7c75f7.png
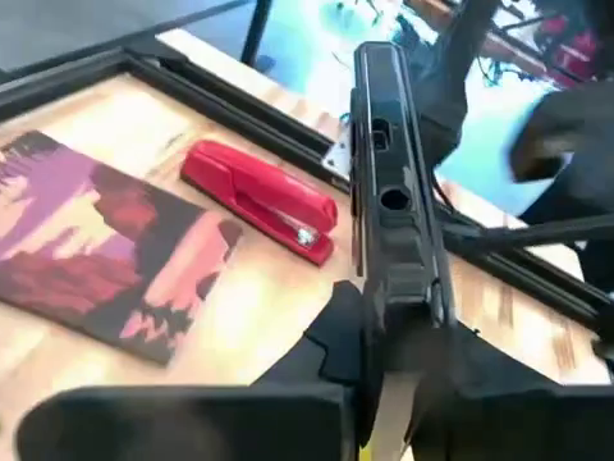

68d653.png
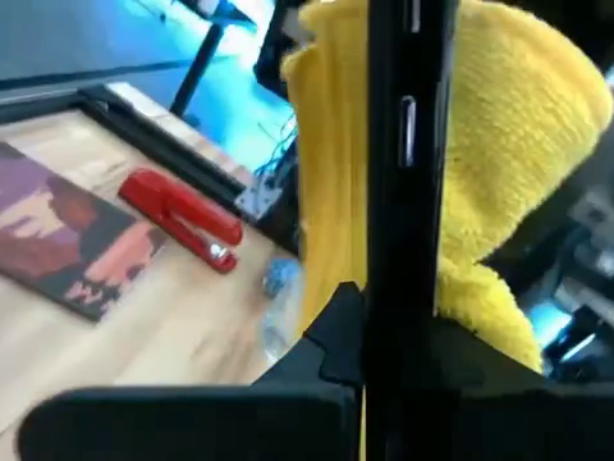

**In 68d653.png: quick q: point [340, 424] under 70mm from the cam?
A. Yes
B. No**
A

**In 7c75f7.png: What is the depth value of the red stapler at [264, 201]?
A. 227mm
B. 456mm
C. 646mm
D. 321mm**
B

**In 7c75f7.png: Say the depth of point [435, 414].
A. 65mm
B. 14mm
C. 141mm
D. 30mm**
A

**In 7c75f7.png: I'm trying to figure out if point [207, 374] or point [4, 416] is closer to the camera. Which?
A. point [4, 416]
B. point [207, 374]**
A

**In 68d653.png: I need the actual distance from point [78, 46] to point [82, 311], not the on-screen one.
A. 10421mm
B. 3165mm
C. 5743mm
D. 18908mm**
B

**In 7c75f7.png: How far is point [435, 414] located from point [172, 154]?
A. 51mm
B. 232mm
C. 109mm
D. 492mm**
D

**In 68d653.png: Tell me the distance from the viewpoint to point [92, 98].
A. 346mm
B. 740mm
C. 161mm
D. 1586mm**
B

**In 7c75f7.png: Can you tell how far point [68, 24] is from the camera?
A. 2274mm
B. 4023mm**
A

